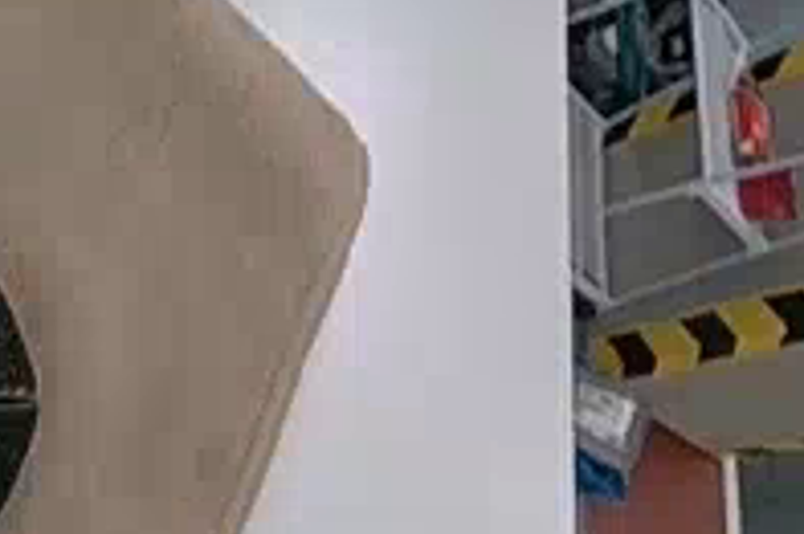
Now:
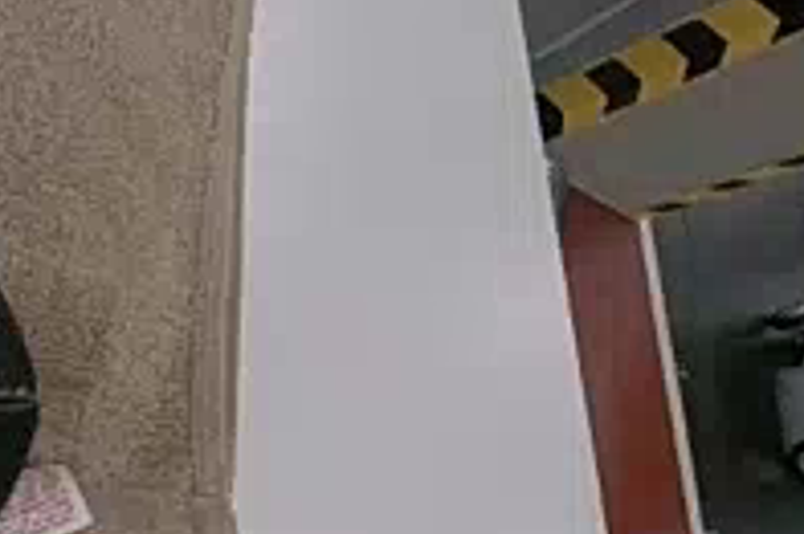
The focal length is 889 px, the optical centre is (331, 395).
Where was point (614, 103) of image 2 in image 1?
[708, 353]
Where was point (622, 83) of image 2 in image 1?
[718, 335]
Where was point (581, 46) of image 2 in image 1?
[678, 294]
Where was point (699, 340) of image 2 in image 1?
out of view
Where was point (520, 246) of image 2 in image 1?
out of view
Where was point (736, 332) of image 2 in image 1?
out of view
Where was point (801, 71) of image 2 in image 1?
out of view
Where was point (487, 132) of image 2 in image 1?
out of view
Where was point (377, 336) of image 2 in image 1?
out of view
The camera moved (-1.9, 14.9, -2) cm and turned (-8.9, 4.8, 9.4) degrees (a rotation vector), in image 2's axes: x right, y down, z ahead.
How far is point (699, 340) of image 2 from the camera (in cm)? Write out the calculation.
Match in image 1: out of view, so can't triangulate
Estimated depth ≈ 320.8 cm
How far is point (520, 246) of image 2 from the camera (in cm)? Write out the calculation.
Match in image 1: out of view, so can't triangulate
Estimated depth ≈ 42.3 cm
